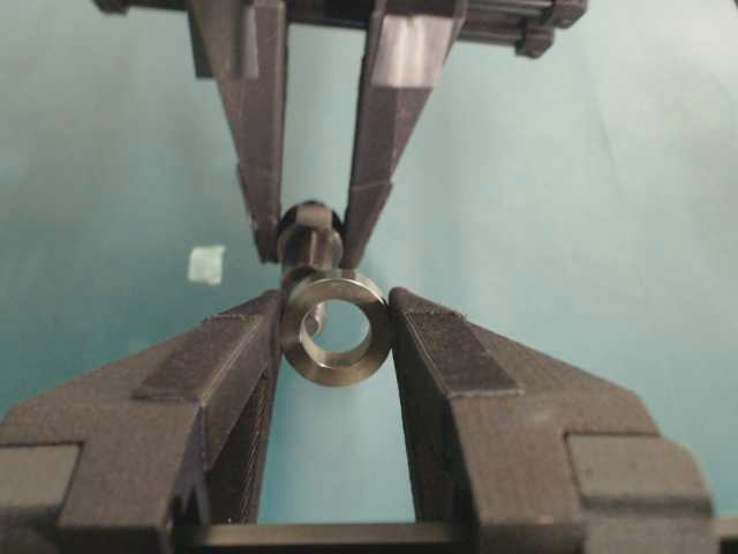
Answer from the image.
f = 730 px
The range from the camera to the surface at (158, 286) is 25.6 cm.
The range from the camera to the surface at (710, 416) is 28.0 cm.
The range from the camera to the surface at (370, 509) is 23.4 cm.
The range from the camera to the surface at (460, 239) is 29.3 cm.
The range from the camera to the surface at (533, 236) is 30.3 cm.
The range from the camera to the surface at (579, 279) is 29.7 cm.
